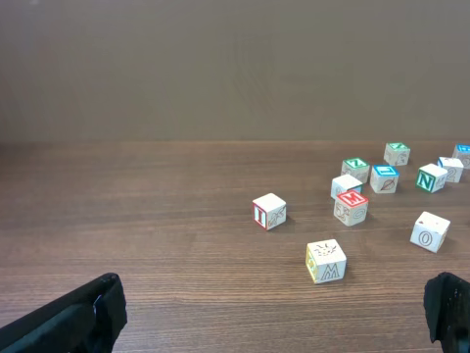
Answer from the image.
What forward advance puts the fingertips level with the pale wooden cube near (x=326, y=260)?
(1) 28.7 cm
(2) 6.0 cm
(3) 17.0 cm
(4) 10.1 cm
3
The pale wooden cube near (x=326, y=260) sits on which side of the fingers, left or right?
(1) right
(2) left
1
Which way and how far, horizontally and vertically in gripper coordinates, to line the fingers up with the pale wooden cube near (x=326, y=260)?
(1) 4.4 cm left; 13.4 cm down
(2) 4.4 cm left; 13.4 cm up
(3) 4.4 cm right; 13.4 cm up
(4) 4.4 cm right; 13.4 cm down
4
